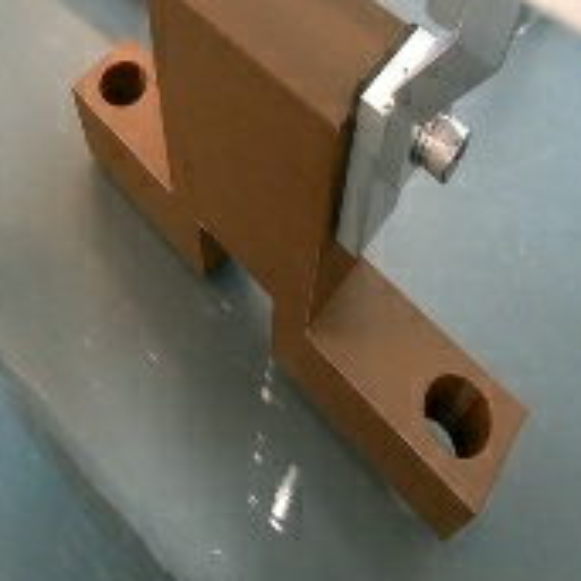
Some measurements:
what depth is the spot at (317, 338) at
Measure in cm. Roughly 16.8 centimeters.
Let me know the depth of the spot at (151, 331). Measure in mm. 202 millimeters from the camera.
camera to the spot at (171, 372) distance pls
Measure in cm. 19.8 centimeters.
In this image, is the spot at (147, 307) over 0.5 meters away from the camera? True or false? false
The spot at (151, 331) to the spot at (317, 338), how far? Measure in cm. ~7.1 centimeters
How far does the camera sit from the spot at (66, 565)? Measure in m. Maybe 0.149 meters.
